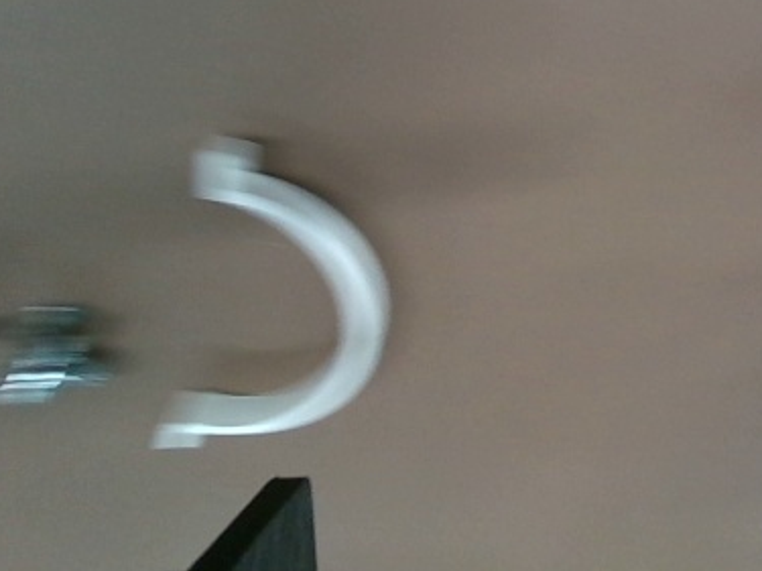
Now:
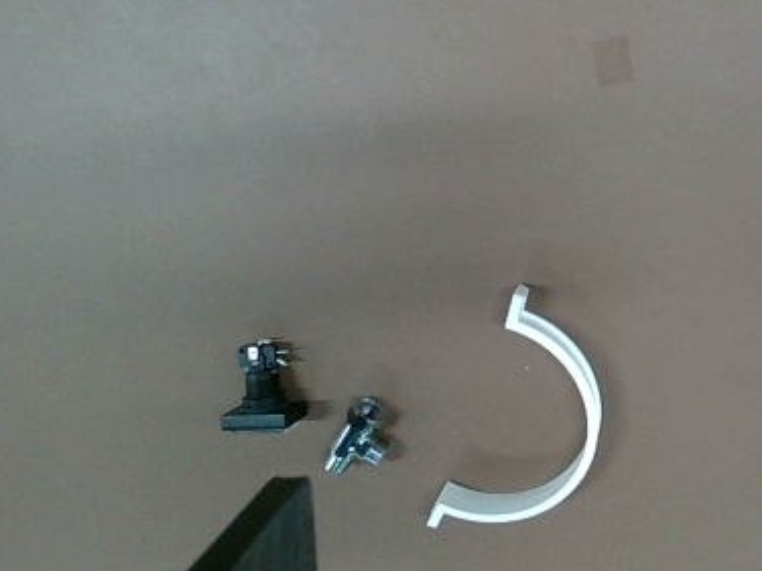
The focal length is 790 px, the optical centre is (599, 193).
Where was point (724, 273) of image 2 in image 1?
[512, 96]
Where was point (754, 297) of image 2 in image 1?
[556, 125]
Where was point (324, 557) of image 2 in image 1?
[54, 496]
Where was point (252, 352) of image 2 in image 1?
out of view
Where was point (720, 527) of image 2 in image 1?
[543, 397]
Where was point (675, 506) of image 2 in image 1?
[487, 383]
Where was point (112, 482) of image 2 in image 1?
out of view
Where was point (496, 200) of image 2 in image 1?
[171, 19]
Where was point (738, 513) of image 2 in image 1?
[563, 380]
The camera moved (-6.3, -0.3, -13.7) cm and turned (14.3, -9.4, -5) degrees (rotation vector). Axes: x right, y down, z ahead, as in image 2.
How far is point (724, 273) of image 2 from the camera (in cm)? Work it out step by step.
Match in image 1: (512, 96)
Lens distortion: small
Corrected for the turn = (512, 96) rotated by (-14.3, 9.4, 5) degrees = (643, 293)
Disparity in x = 643 - 724 = -81 px
Pixels from centre = 643 - 599 = 44 px
Depth = (focal length * move right - pixels from centre * move ahead) / disparity = (790 * (-6.3) - 44 * (-13.7)) / (-81) = (-4977 - (-602.8)) / (-81) = -4374.2 / (-81) = 54.0 cm
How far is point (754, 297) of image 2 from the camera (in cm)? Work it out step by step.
Match in image 1: (556, 125)
Lens distortion: small
Corrected for the turn = (556, 125) rotated by (-14.3, 9.4, 5) degrees = (684, 326)
Disparity in x = 684 - 754 = -70 px
Pixels from centre = 684 - 599 = 85 px
Depth = (focal length * move right - pixels from centre * move ahead) / disparity = (790 * (-6.3) - 85 * (-13.7)) / (-70) = (-4977 - (-1164.5)) / (-70) = -3812.5 / (-70) = 54.5 cm
